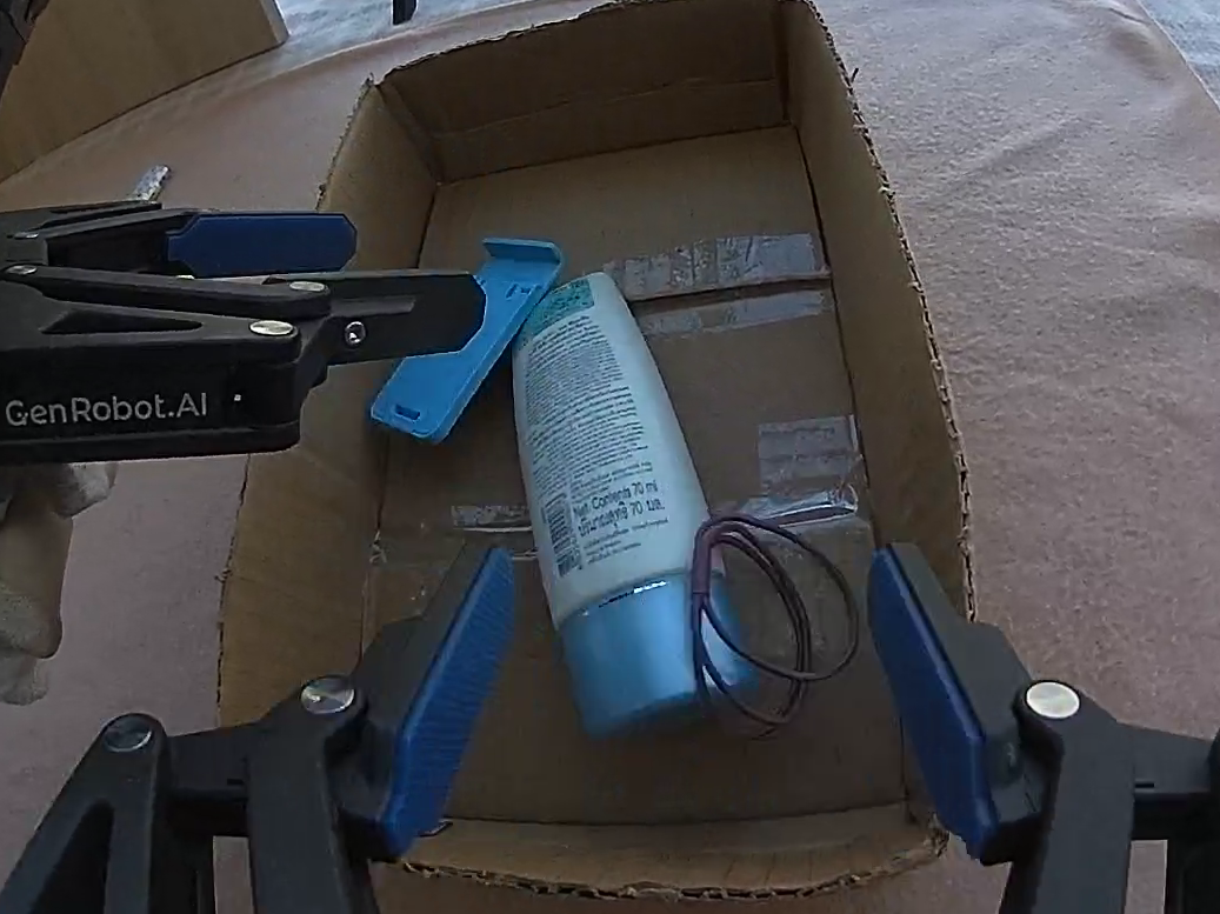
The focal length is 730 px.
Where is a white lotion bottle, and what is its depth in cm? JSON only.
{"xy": [614, 498], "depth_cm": 17.5}
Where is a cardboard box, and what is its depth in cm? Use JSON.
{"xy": [686, 142], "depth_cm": 28.0}
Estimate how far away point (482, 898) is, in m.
0.160
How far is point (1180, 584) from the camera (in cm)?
17.2
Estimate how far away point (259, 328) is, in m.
0.101
